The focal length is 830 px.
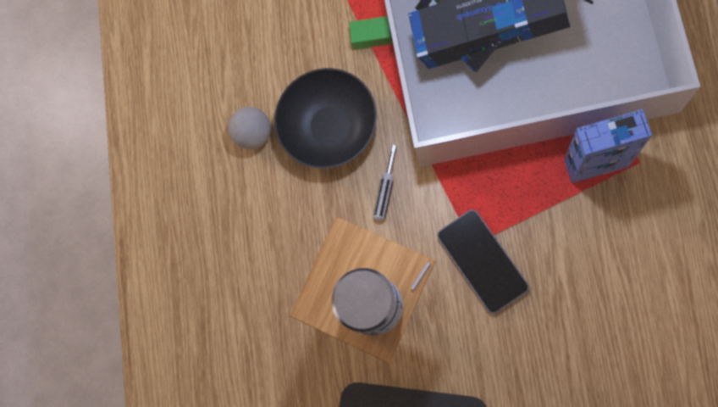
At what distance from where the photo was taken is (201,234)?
133.2 cm

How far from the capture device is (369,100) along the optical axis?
1295 millimetres

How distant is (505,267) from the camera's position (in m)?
1.24

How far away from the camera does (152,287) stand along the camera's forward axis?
1327 millimetres

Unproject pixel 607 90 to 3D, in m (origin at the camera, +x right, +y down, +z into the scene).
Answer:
(0.381, -0.173, 1.280)

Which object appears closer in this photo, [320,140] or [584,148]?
[584,148]

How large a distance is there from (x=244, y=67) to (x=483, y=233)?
0.48 m

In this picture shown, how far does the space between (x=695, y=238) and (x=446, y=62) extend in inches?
17.69

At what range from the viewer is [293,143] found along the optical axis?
1315 millimetres

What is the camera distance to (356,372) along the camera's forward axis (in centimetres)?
125.6

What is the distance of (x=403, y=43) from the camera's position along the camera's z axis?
4.401 feet

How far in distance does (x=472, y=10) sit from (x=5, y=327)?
1.44 m

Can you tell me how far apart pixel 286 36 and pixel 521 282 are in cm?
55.1

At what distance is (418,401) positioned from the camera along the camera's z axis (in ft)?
4.02

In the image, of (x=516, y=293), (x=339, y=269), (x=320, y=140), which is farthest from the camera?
(x=320, y=140)

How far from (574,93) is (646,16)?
0.543 ft

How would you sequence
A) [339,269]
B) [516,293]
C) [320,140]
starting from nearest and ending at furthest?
1. [339,269]
2. [516,293]
3. [320,140]

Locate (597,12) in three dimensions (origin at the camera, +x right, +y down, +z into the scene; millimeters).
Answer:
(373, -299, 1306)

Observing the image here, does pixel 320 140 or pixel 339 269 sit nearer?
pixel 339 269

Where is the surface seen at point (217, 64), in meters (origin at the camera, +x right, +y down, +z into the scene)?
(-0.235, -0.231, 1.384)

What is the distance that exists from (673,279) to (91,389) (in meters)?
1.37

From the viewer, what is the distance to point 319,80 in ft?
4.34

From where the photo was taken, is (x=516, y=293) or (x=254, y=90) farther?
(x=254, y=90)
